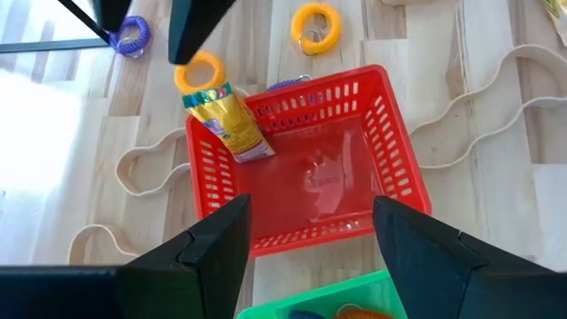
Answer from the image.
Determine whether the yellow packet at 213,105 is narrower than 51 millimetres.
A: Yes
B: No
A
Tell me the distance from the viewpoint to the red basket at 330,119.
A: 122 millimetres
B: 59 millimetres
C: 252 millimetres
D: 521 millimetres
C
